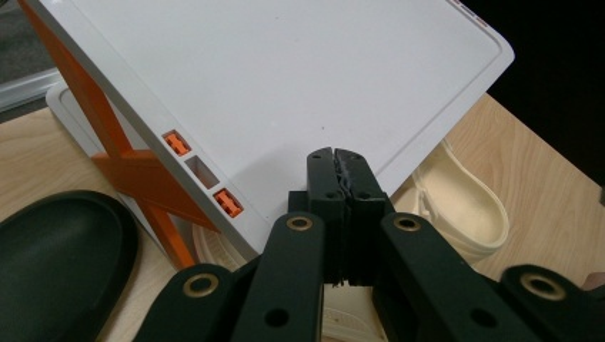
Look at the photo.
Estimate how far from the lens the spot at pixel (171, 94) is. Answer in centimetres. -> The camera is 11.1 centimetres from the spot at pixel (171, 94).
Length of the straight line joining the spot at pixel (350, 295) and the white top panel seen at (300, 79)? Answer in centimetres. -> Around 20.5 centimetres, point to point.
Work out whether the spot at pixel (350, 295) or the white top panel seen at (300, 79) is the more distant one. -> My answer is the spot at pixel (350, 295).
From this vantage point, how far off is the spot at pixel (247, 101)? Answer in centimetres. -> It's about 12.1 centimetres away.
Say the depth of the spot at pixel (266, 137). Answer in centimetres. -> Roughly 11.6 centimetres from the viewpoint.
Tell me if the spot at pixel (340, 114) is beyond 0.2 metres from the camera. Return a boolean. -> false
